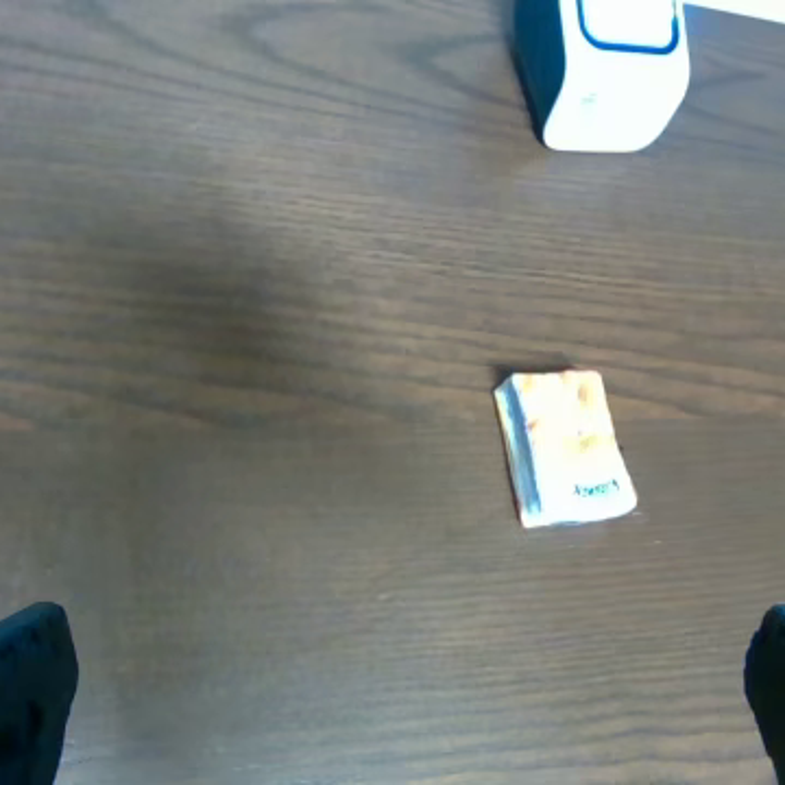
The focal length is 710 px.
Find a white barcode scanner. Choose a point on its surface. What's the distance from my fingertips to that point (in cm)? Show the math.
Where the fingertips would meet: at (403, 645), depth ≈ 9.5 cm
White barcode scanner: at (602, 46), depth ≈ 40.6 cm
Ahead = object depth − fingertip depth = 40.6 − 9.5 = 31.1 cm
Right of the fingertips ≈ 11.1 cm
Down from the fingertips ≈ -23.4 cm
Straight-line distance = √(ahead² + right² + down²) = √(31.1² + 11.1² + (-23.4)²) = 40.5 cm
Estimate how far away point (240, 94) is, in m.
0.401
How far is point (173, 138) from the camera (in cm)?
37.8
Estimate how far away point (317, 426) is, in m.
0.341
